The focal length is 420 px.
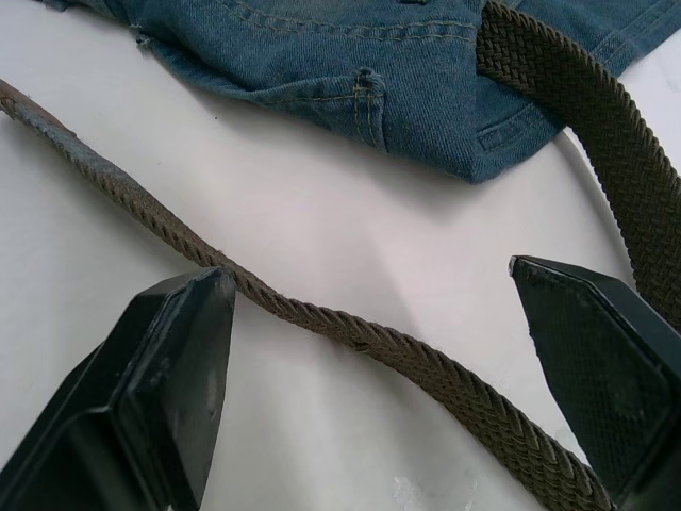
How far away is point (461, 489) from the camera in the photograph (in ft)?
0.398

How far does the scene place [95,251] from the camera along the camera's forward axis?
150 millimetres

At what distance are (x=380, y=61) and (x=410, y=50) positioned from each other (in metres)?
0.013

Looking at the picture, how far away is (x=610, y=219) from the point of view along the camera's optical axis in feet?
0.579

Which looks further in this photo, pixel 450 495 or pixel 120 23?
pixel 120 23

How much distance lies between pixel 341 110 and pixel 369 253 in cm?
5.8

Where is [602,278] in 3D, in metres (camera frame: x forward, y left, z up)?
(0.075, -0.048, -0.005)

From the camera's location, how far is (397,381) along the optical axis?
134mm

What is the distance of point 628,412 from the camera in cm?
6.2

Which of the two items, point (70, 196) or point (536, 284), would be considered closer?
point (536, 284)

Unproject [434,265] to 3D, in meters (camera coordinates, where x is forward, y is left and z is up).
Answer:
(0.156, -0.036, -0.005)

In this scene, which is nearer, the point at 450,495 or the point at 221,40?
the point at 450,495

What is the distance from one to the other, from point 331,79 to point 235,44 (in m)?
0.057

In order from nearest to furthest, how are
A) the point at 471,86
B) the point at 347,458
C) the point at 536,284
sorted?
the point at 536,284, the point at 347,458, the point at 471,86

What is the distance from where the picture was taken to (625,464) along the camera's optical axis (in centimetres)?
6.3

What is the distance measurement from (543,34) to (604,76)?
0.105 feet

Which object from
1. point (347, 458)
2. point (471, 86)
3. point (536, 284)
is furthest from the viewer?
point (471, 86)

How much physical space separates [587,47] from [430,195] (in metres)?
0.136

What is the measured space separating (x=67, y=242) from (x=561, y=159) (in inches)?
8.20

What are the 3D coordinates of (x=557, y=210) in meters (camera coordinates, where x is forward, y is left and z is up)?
(0.176, -0.092, 0.017)

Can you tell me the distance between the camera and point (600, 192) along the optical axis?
0.184 metres

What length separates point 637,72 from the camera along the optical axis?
228 mm

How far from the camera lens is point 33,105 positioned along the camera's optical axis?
17.1 cm
